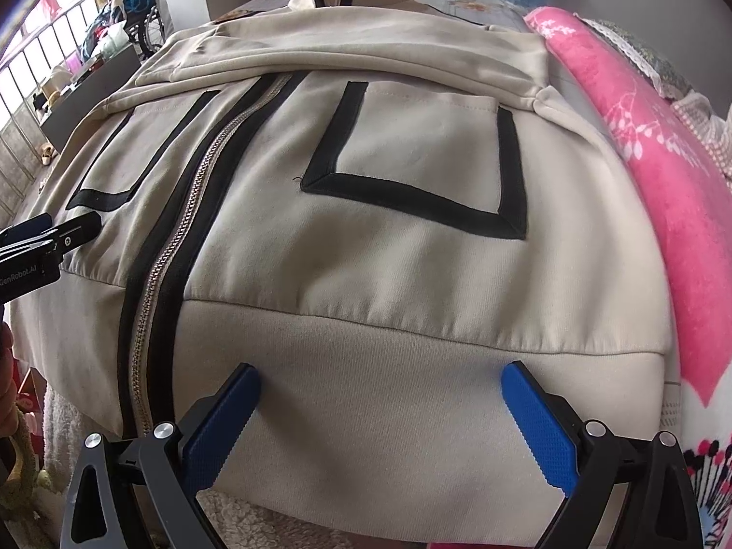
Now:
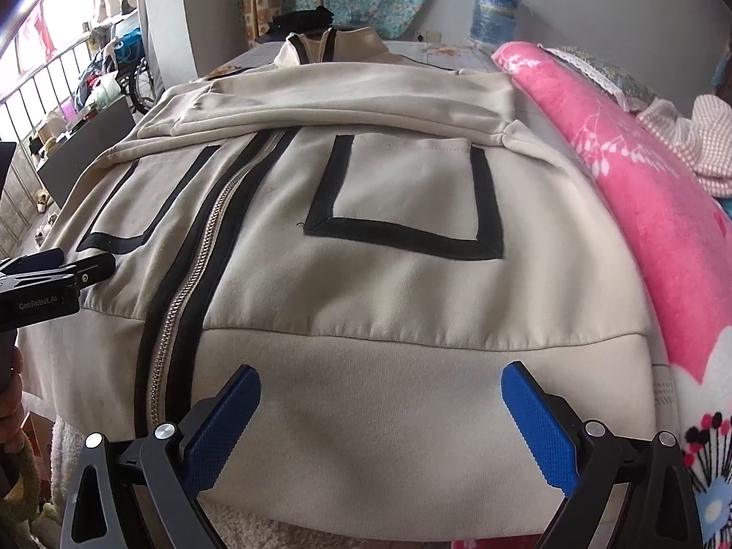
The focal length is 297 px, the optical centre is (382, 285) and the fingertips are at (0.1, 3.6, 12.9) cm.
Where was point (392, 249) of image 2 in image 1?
[401, 214]
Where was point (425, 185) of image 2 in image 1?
[443, 144]
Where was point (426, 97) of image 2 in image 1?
[451, 48]
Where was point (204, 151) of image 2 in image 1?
[201, 97]
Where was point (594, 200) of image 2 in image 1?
[626, 183]
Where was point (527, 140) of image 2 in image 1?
[560, 109]
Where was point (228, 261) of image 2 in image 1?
[214, 221]
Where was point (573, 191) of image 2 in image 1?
[604, 172]
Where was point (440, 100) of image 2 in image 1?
[467, 53]
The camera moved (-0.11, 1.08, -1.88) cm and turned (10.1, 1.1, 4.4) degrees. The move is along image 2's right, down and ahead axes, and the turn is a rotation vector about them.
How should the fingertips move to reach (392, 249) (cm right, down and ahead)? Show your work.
In image 1: (401, 214)
Lens distortion: small
With the camera's turn undone = (401, 214) rotated by (-10.1, -1.1, -4.4) degrees = (391, 267)
Parallax in y = 267 - 249 = 18 px
Pixels from centre = 267 - 285 = -18 px
Depth = (focal length * move down - pixels from centre * move ahead) / parallax = (297 * 1.08 - (-18) * (-1.88)) / 18 = (320.76 - 33.84) / 18 = 286.92 / 18 = 15.9 cm
Right of the camera = (x - centre x) * depth / focal length = (392 - 382) * 15.9 / 297 = 0.5 cm
Down from the camera = (y - centre y) * depth / focal length = (249 - 285) * 15.9 / 297 = -1.9 cm
From the fingertips = (right, down, depth) - fingertips = (0.5, -1.9, 15.9) - (0.1, 3.6, 12.9) = (0.4, -5.5, 3.0) cm
If I closed now, would that point be between the fingertips? no
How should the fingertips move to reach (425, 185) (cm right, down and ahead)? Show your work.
In image 1: (443, 144)
Lens distortion: too large to triangulate
Estimated depth ~ 18.3 cm
Right of the camera ~ 2.7 cm
Down from the camera ~ -6.5 cm
From the fingertips = (right, down, depth) - fingertips = (2.7, -6.5, 18.3) - (0.1, 3.6, 12.9) = (2.6, -10.1, 5.4) cm
If I closed now, would that point be between the fingertips? no
